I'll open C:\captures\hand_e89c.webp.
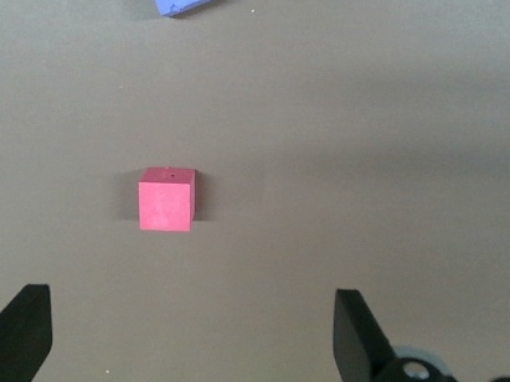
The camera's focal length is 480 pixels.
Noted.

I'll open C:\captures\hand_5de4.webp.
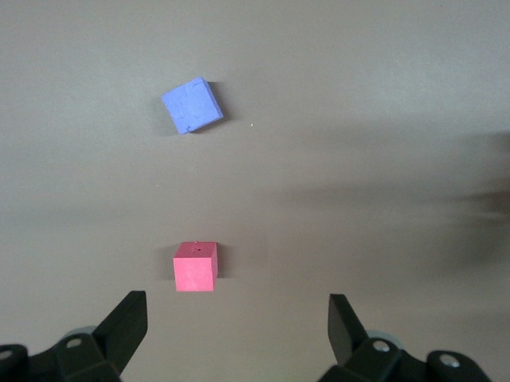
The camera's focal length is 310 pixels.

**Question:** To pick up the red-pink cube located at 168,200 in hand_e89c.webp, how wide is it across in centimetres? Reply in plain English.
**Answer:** Around 6.6 centimeters, I'd say.

